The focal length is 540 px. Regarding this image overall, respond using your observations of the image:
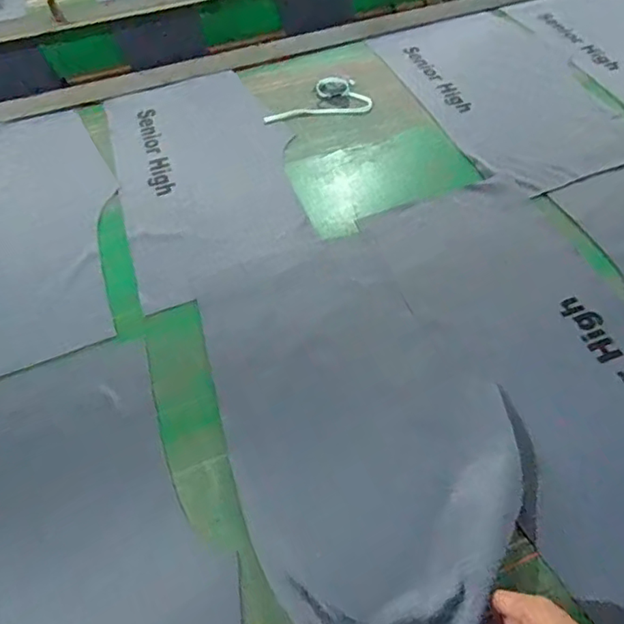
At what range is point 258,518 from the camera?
24.36 inches

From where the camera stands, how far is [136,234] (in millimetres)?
919

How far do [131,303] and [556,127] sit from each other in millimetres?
836

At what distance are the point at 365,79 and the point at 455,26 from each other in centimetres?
32.7

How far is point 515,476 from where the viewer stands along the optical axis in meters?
0.610

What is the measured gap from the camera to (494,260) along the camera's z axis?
0.797 m

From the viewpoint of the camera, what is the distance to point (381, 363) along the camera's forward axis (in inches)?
29.10

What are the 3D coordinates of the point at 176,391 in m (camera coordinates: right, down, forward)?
(-0.173, 0.102, 0.723)

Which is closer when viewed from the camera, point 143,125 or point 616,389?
point 616,389

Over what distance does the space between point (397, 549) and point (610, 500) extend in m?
0.245

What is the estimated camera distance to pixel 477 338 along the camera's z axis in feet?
2.405

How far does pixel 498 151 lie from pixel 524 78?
0.935 feet

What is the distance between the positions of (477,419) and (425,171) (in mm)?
496

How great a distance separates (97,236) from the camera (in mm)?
938

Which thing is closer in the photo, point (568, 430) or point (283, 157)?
point (568, 430)

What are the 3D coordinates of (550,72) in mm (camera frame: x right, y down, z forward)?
(528, -530, 1145)

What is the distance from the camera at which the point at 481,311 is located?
75.5 centimetres

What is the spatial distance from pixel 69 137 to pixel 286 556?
3.050 ft

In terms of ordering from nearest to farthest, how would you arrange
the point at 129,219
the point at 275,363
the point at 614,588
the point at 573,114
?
the point at 614,588 → the point at 275,363 → the point at 129,219 → the point at 573,114

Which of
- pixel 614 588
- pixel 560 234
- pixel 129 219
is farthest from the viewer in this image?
pixel 129 219

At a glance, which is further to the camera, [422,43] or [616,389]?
[422,43]

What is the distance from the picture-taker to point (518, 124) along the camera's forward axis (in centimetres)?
103.1

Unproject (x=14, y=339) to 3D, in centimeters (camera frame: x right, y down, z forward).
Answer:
(-43.2, 3.9, 82.8)
